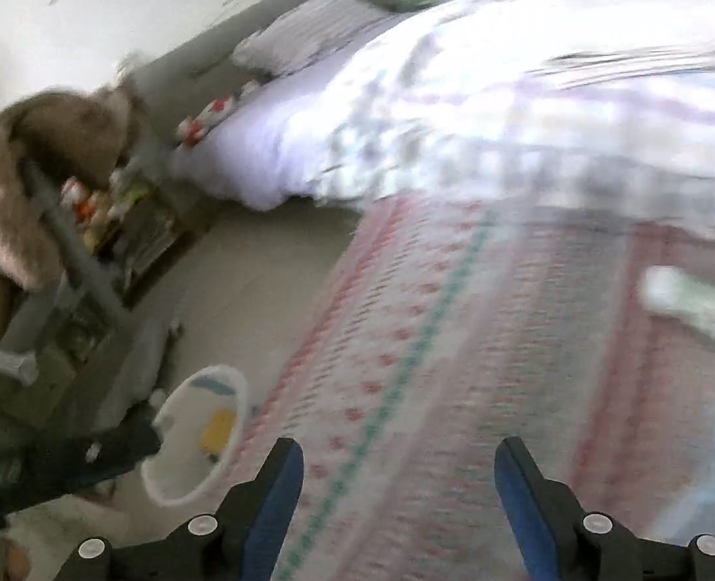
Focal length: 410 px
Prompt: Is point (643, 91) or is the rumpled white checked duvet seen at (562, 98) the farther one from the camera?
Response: the rumpled white checked duvet seen at (562, 98)

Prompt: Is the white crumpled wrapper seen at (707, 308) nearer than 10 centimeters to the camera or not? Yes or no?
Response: no

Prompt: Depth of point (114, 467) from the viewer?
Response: 14.7 centimeters

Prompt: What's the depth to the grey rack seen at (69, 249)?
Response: 94.1 centimeters

